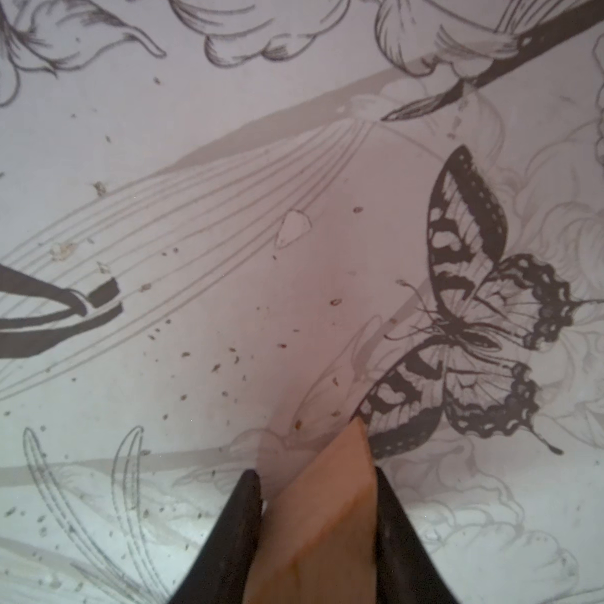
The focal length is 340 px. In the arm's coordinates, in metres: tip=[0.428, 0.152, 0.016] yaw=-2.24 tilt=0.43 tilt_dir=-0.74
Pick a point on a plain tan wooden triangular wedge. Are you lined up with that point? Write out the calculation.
Plain tan wooden triangular wedge: at (322, 522)
Spot straight below the gripper: (312, 489)
Gap right in the image ≈ 0.002 m
Gap up in the image ≈ 0.005 m (measured in the arm's xy plane; from this camera angle, the point appears below the landing spot)
Image right, in the arm's axes = (cos(yaw), sin(yaw)) = (cos(-2.24), sin(-2.24)) = (-0.620, -0.784)
Image up, in the arm's axes = (-sin(yaw), cos(yaw)) = (0.784, -0.620)
Move = gap right × image right + gap up × image up = 0.002 × (-0.620, -0.784) + 0.005 × (0.784, -0.620) = (0.003, -0.005) m
New position = tip + move = (0.428, 0.152) + (0.003, -0.005) = (0.431, 0.147) m
Distance to move = √(0.003² + (-0.005)²) = 0.006 m
Lined up (within 0.02 m)? 0.006 < 0.02, so yes
